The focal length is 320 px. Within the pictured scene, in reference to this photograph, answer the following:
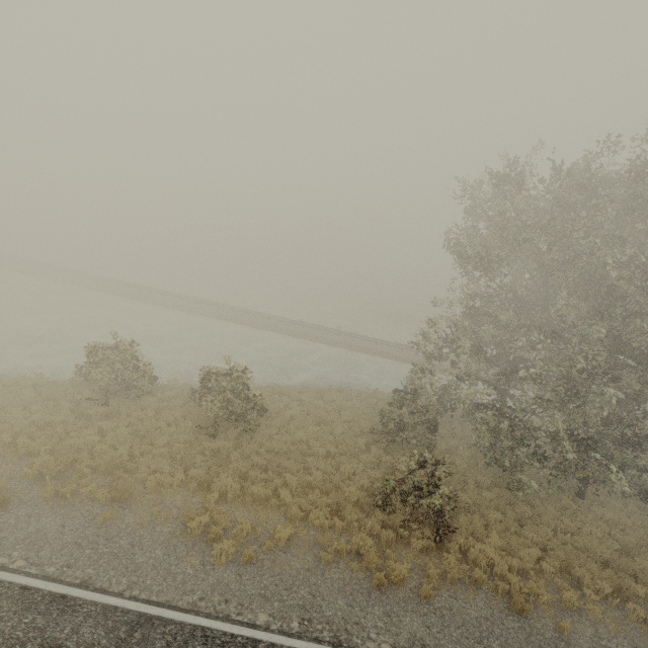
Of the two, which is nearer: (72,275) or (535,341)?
(535,341)

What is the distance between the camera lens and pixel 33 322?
2402 cm

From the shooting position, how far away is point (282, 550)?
31.2 feet

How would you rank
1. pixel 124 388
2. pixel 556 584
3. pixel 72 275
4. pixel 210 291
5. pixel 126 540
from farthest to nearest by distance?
pixel 210 291, pixel 72 275, pixel 124 388, pixel 556 584, pixel 126 540

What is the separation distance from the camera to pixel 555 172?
1398cm

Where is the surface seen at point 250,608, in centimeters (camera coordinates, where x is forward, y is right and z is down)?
(783, -177, 686)

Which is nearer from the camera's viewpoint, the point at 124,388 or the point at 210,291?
the point at 124,388

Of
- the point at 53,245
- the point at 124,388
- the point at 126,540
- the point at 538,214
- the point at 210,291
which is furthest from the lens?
the point at 53,245

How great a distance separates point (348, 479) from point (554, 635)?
24.1ft

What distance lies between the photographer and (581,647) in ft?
28.2

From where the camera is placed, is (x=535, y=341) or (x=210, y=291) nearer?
(x=535, y=341)

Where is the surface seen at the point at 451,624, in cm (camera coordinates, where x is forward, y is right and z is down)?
(847, 332, 785)

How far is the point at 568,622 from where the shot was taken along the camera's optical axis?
894 cm

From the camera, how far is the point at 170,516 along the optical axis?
32.2 ft

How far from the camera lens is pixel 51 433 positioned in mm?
11852

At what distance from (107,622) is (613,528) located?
60.2 ft

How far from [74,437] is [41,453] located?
3.77 ft

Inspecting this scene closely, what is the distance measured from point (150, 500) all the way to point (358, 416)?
11.4 meters

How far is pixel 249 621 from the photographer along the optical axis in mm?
7531

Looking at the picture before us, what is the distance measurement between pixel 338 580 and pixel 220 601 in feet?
10.4

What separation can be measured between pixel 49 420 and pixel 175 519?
732cm
